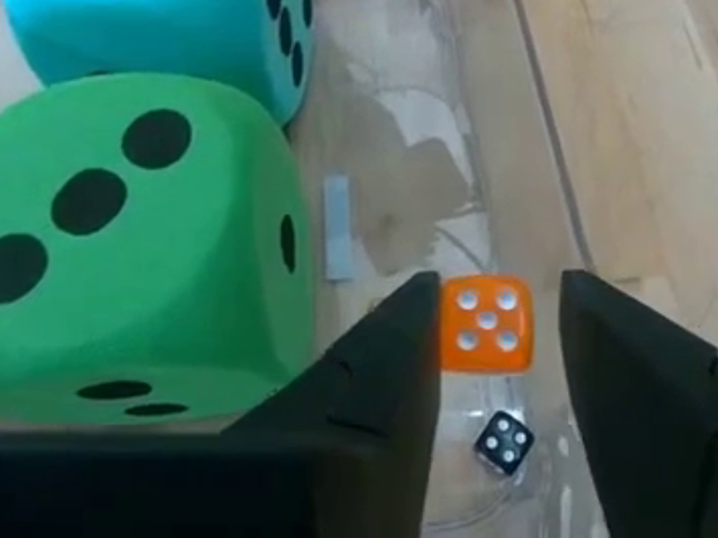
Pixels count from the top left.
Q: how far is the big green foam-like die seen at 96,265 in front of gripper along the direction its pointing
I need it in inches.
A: The approach depth from the fingertips to the big green foam-like die seen at 96,265 is about 1.3 inches.
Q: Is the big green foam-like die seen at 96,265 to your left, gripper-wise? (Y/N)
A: Y.
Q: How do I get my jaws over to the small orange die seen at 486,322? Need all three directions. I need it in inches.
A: To bring the fingertips to the small orange die seen at 486,322, the gripper must move 0.1 inches left, 0.1 inches down and 0.3 inches back.
